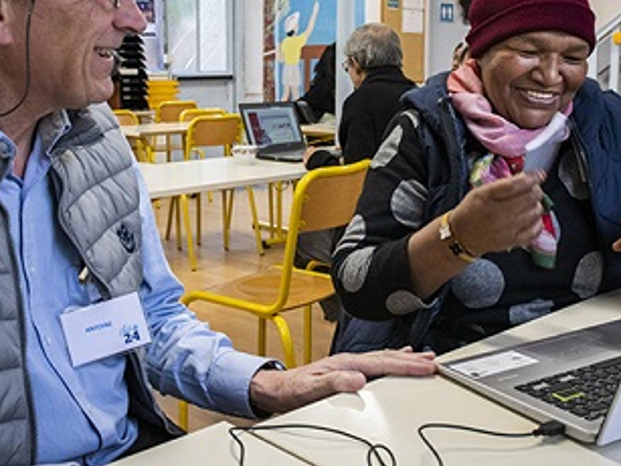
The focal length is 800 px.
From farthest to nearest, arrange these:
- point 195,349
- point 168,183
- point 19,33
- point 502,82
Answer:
1. point 168,183
2. point 502,82
3. point 195,349
4. point 19,33

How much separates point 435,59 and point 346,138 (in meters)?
5.32

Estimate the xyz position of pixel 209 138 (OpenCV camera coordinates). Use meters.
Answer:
(-0.63, -0.59, 4.92)

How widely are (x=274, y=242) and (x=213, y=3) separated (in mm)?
4625

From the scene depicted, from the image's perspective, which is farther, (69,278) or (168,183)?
(168,183)

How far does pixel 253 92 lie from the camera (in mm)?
9076

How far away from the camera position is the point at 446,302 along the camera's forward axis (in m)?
1.41

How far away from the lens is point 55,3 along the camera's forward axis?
3.21ft

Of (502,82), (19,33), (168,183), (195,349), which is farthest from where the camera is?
(168,183)

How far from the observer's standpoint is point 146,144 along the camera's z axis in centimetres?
530

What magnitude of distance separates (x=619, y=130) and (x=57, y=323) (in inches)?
41.5

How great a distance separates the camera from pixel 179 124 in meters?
5.72

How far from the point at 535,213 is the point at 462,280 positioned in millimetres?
308

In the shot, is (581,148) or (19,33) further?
(581,148)

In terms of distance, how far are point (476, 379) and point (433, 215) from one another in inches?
15.5

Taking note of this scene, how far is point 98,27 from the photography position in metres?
1.02

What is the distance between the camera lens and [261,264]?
15.3ft

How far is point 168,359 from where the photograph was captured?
1213mm

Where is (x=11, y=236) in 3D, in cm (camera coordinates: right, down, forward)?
(-36, 0, 95)

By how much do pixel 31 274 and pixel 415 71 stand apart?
7351 mm

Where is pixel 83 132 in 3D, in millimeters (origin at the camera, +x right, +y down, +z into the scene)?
(-322, -143, 1124)

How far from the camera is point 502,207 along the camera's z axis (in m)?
1.07

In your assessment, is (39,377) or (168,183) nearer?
(39,377)
